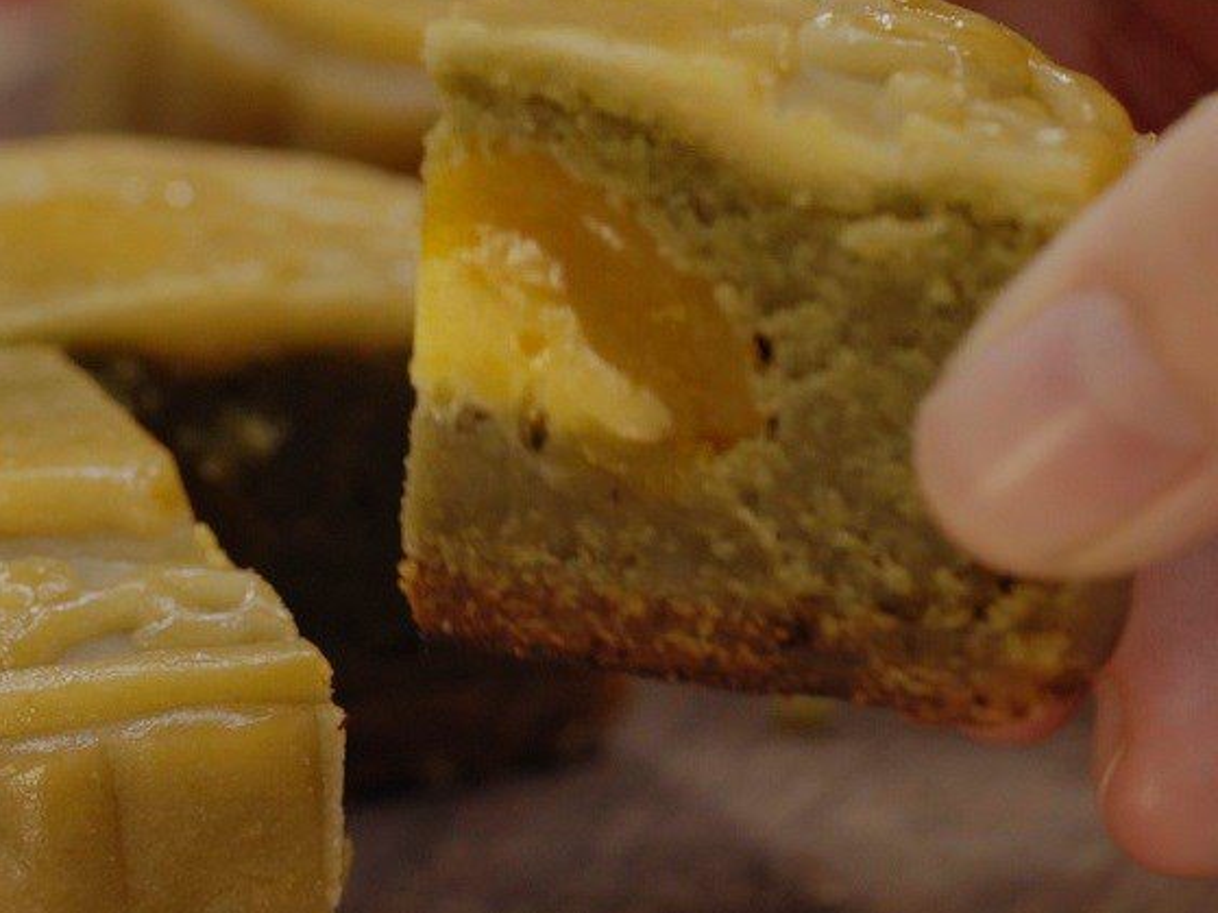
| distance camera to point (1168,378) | 16.2 cm |
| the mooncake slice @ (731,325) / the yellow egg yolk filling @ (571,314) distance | 0.7 cm |
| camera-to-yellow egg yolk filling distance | 18.8 cm |
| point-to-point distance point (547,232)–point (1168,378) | 3.5 cm |
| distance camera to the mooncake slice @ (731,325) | 18.6 cm |
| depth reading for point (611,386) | 18.7 cm |
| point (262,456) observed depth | 23.4 cm |
